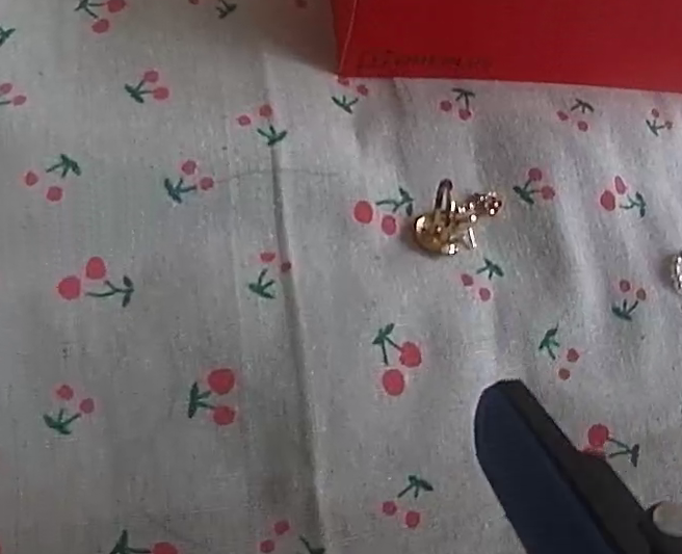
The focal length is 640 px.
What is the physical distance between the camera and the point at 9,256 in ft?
0.467

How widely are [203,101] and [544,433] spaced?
119mm

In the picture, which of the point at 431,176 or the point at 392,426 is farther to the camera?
the point at 431,176

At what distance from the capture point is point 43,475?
132 millimetres

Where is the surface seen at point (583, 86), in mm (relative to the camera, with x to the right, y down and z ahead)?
(80, -58, 190)

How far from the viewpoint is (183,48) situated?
0.540 feet

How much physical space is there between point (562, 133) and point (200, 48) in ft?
0.359

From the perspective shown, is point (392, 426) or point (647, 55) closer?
point (392, 426)

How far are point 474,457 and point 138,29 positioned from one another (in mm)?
145

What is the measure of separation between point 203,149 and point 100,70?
0.122 feet

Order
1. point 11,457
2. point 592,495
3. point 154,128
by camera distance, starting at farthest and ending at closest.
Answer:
1. point 154,128
2. point 11,457
3. point 592,495

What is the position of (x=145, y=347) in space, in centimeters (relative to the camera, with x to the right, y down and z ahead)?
(-4.5, 1.7, 14.5)

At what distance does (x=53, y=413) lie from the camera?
0.136m

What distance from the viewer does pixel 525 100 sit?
7.23 inches

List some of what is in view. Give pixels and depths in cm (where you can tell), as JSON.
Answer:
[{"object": "gold ring", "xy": [450, 221]}, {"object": "red box", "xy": [569, 14], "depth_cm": 15.6}]

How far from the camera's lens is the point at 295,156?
16.4cm

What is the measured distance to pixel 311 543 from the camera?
0.137m

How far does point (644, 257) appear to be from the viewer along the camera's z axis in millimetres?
177
